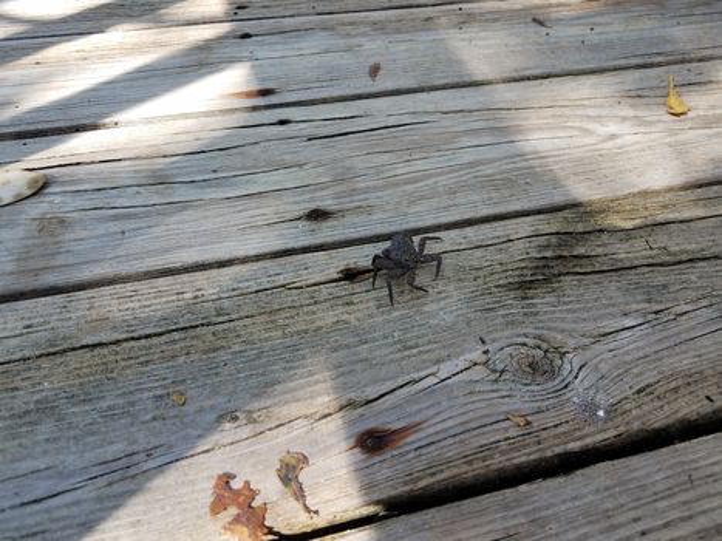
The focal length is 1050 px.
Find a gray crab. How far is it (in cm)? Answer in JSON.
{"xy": [404, 260], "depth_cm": 45.1}
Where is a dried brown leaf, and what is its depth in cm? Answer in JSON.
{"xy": [292, 479], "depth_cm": 39.2}
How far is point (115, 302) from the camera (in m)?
0.46
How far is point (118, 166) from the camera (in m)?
0.53
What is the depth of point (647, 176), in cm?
53.0
